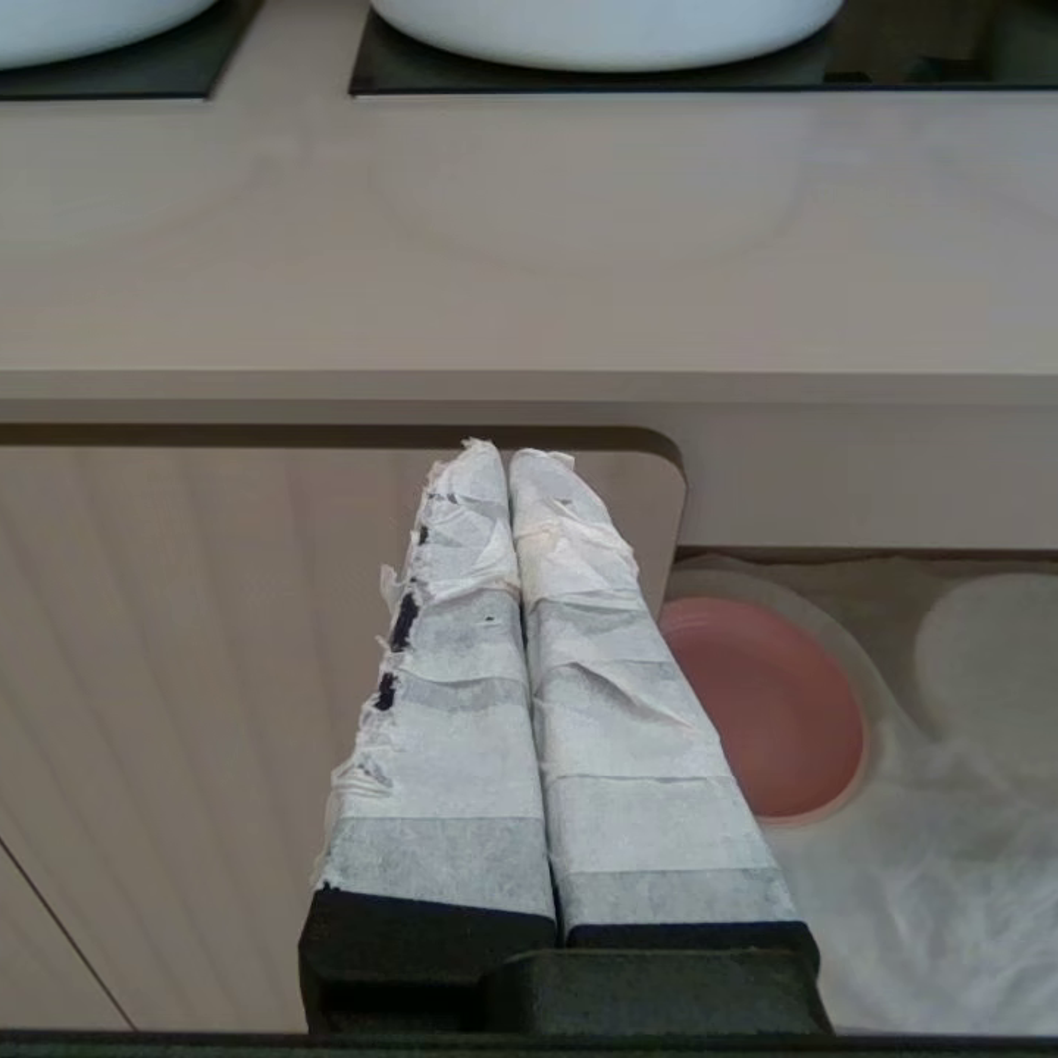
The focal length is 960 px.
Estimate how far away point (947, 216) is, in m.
0.426
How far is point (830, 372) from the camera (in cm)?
34.5
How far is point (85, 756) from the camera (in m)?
0.536
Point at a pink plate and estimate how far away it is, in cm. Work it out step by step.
Location: (760, 670)
Edges: (726, 600), (832, 808)
Size in the image = √((832 − 726)² + (808 − 600)²) = 233 px
Physical size ≈ 17.7 cm
Depth = focal length × physical size / size in the image = 960 × 17.7 / 233 = 72.9 cm
